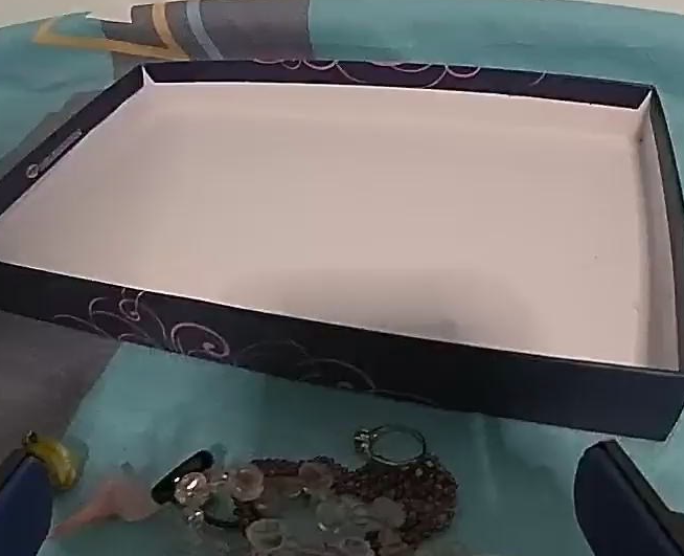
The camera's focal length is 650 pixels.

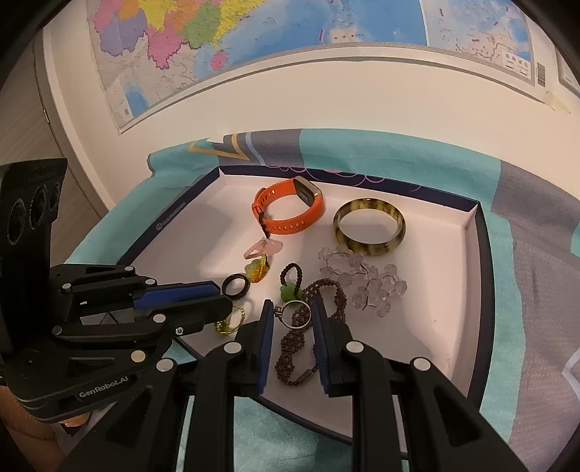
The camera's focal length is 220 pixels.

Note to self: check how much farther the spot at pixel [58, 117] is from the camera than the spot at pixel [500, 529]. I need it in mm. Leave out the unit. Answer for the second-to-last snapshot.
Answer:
237
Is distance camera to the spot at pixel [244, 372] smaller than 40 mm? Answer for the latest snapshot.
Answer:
No
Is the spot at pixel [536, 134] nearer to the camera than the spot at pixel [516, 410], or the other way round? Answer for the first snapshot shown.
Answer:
spot at pixel [516, 410]
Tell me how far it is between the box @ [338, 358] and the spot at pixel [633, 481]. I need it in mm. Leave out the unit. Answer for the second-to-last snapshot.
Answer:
115
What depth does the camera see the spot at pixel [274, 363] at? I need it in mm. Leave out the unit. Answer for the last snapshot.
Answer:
124
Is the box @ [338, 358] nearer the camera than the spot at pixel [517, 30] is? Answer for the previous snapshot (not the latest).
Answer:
Yes
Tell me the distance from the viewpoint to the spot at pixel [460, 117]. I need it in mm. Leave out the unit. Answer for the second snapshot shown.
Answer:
156
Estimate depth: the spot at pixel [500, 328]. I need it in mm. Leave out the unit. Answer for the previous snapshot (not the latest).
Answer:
221
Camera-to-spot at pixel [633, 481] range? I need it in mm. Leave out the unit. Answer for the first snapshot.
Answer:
93
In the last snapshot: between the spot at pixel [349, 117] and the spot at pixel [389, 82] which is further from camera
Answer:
spot at pixel [349, 117]
